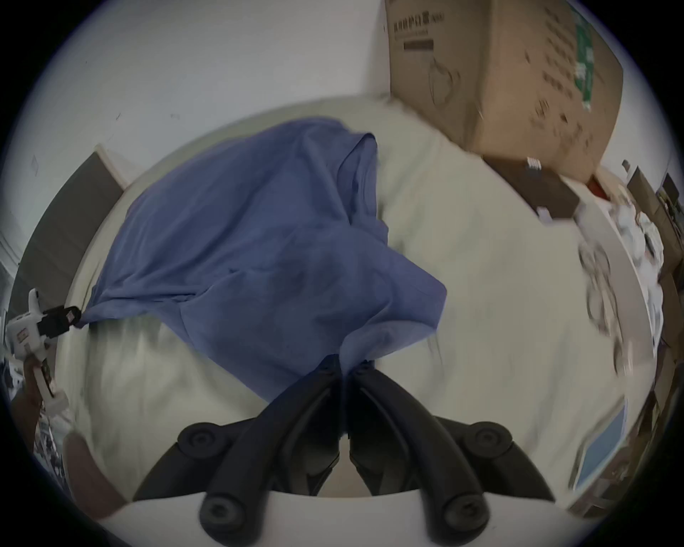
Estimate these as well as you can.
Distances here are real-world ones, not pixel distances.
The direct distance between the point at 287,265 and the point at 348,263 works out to 5 cm.
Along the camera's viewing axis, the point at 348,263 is 15 cm out.
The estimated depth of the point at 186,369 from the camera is 13 cm.
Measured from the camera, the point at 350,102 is 48 cm away.
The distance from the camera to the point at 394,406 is 6 cm.
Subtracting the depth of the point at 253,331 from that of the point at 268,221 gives 4 cm.
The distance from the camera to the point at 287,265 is 16 cm.
